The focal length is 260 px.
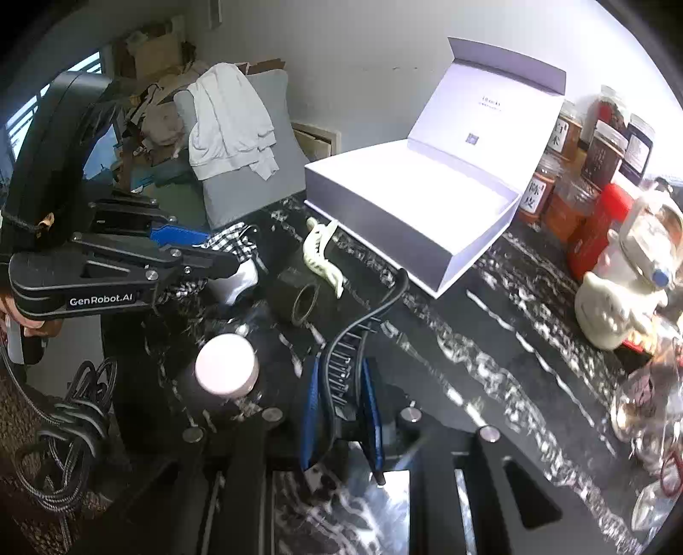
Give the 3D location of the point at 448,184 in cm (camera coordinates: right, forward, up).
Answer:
(18.3, 38.8, 18.8)

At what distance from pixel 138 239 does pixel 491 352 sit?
282mm

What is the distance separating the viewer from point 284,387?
19.5 cm

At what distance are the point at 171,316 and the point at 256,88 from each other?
36.56 inches

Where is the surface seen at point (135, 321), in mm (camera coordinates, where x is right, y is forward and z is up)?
(-229, 230, -29)

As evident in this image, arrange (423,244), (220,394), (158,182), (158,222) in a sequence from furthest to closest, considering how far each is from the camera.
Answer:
(158,182) → (423,244) → (220,394) → (158,222)

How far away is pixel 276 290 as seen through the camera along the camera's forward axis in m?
0.208

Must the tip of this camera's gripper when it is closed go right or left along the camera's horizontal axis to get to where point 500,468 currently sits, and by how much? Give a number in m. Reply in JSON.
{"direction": "right", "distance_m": 0.041}

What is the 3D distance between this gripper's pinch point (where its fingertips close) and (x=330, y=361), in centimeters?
0.7

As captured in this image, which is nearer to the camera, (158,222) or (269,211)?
(158,222)

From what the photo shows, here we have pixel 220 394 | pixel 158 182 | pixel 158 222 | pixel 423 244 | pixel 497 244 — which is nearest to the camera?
pixel 158 222

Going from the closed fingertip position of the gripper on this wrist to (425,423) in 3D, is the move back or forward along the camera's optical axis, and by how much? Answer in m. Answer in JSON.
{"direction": "back", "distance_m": 0.058}

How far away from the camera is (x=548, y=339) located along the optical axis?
0.706ft

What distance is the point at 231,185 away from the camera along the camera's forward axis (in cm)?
78.3

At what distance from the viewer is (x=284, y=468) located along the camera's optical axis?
0.204 feet

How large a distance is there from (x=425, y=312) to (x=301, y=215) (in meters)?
0.205

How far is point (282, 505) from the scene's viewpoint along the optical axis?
13.7 cm

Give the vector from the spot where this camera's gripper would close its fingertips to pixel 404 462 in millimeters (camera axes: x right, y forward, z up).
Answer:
(17, -69, -9)

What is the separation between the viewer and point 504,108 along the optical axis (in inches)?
11.02

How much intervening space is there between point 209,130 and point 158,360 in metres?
0.787

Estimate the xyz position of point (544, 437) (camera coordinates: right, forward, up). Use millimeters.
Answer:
(182, 153, -126)

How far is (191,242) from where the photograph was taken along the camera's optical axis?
15.8 cm

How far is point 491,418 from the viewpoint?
17.3cm

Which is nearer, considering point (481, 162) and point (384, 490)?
point (384, 490)

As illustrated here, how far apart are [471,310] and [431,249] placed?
0.076 meters

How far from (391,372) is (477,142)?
37.2 cm
